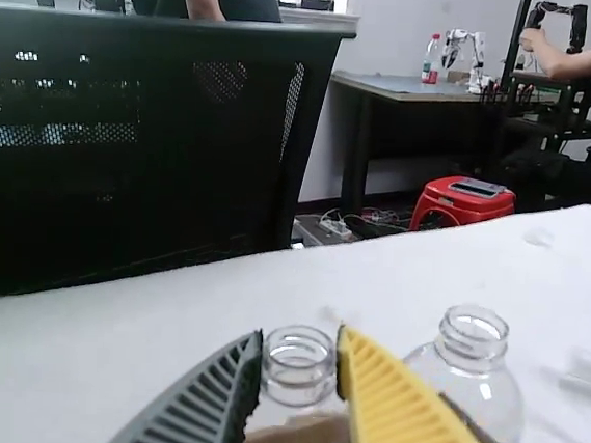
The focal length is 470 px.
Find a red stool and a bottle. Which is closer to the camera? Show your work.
Red stool: pixel (465, 200), depth ≈ 145.0 cm
Bottle: pixel (433, 53), depth ≈ 184.7 cm
Compare the depths: 145.0 < 184.7
Closer to the camera: red stool
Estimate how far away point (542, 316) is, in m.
0.345
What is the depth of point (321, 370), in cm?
12.2
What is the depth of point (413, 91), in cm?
175.3
